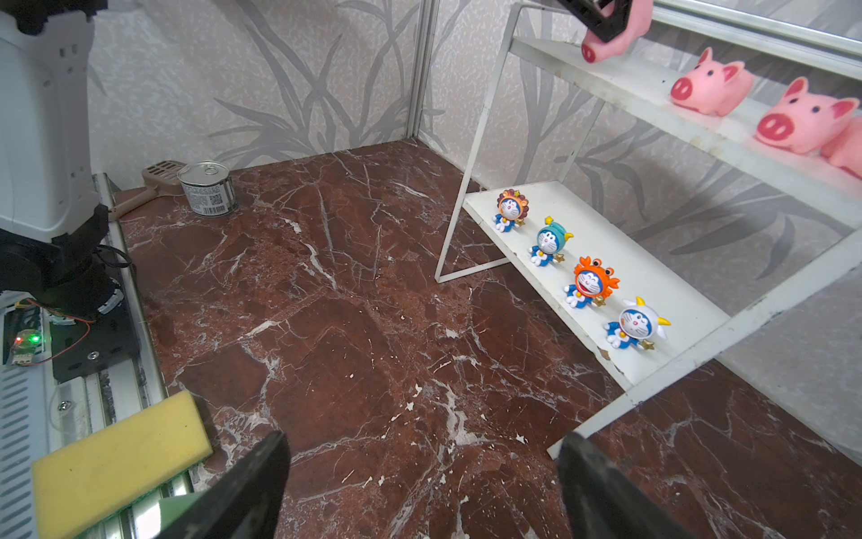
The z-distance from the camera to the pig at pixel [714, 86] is 19.9 cm.
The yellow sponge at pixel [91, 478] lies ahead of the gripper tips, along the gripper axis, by 10.2 cm.
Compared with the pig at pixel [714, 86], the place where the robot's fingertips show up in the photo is lower.
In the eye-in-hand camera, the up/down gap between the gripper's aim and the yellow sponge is 18.2 cm down.
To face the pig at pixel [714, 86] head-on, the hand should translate 19.6 cm to the right and 9.9 cm up.
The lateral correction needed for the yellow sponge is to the left.
